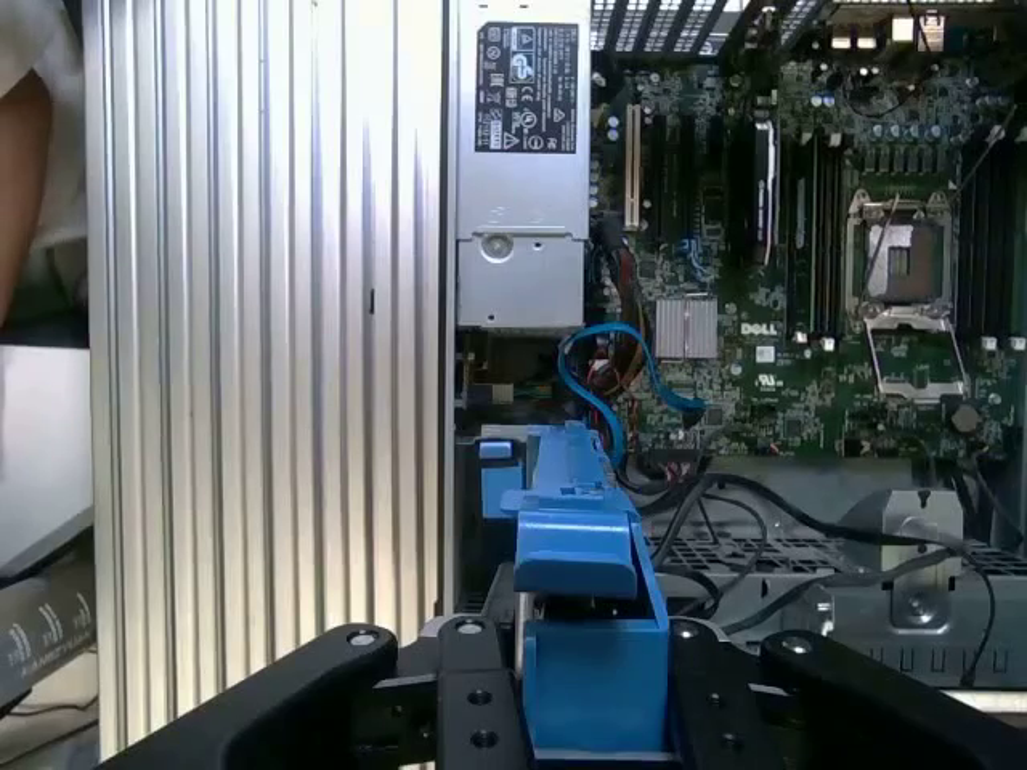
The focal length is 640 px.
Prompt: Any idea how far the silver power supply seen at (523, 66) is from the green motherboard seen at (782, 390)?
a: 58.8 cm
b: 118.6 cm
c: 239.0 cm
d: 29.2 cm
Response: d

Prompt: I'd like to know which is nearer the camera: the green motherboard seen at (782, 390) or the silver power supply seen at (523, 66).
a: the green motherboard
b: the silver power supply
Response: b

